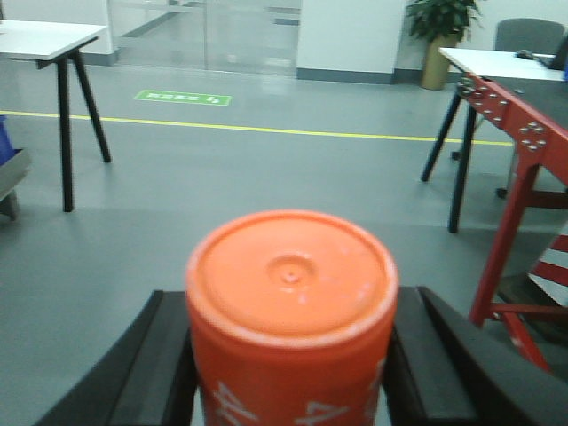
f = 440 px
> Less than 300 centimeters from the camera: is that where the surface at (25, 323) is? True or false?
true
> Distance of the surface at (516, 182) from the lens? Give it in centimeters. Use a full sentence.
The distance from the camera to the surface at (516, 182) comes out to 119 centimeters.
> please estimate depth for the surface at (489, 109)
Give it in centimeters. Use a full sentence.
The z-distance from the camera to the surface at (489, 109) is 135 centimeters.
> Determine whether the surface at (473, 73) or the surface at (206, 182) is closer to the camera. Use a full sentence.
Between the surface at (206, 182) and the surface at (473, 73), the nearer to the camera turns out to be the surface at (473, 73).
> quick check: the surface at (266, 139) or the surface at (505, 99) closer to cam? Use a full sentence.
In this photo, of the surface at (266, 139) and the surface at (505, 99), the one closer to the camera is the surface at (505, 99).
> What is the direct line distance between the surface at (505, 99) and the surface at (516, 182)? Give it in centimeters. Use a full sentence.
The surface at (505, 99) and the surface at (516, 182) are 26 centimeters apart.
> How far is the surface at (206, 182) located from the surface at (25, 323)? Give it in centimeters. Use a full sentence.
The vector from the surface at (206, 182) to the surface at (25, 323) has a length of 116 centimeters.
> Any idea how far the surface at (266, 139) is from the surface at (489, 109)? Give it in centimeters. Use a full sentence.
Between the surface at (266, 139) and the surface at (489, 109), the distance is 183 centimeters.
